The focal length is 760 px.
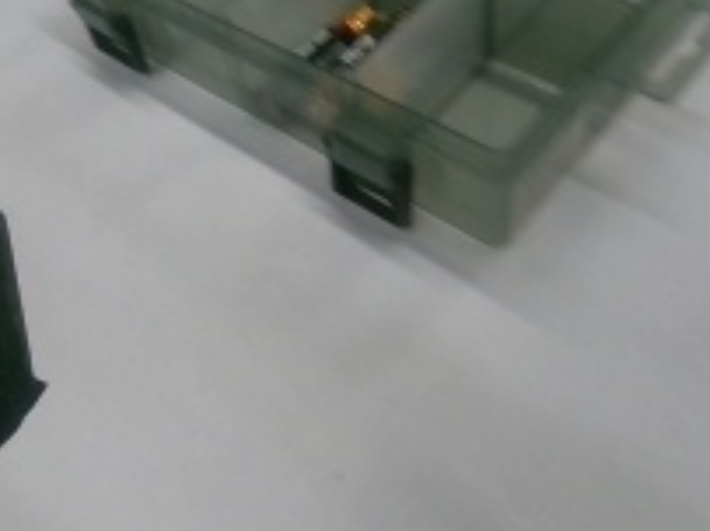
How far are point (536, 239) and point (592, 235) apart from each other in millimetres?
15

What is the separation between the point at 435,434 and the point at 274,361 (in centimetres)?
4.6

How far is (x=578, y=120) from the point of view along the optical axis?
187 mm

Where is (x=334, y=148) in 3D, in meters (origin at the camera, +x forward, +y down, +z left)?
(0.206, -0.032, 0.006)

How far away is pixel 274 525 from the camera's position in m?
0.175

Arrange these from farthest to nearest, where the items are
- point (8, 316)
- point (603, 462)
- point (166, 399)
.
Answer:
point (166, 399) > point (603, 462) > point (8, 316)

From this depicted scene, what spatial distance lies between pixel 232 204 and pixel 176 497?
8.9cm

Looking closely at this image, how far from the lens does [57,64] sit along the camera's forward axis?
280 mm

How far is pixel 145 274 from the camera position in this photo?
21.9 cm

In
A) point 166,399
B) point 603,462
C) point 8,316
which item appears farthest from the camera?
point 166,399

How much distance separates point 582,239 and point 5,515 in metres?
0.163

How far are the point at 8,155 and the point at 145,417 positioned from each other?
117 mm

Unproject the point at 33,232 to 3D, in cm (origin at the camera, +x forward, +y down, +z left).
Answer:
(23.4, -1.0, 10.0)

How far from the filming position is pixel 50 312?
0.216 meters

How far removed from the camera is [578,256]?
0.668ft

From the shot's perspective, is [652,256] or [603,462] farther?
[652,256]

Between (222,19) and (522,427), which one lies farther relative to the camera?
(222,19)

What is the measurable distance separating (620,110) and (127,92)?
16.5 centimetres

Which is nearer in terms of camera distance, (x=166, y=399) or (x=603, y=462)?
(x=603, y=462)

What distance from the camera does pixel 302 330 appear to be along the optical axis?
0.202m

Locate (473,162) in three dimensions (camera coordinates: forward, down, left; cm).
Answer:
(18.1, -2.5, -2.8)

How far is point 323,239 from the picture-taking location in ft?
0.716

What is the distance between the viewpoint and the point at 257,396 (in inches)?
7.61
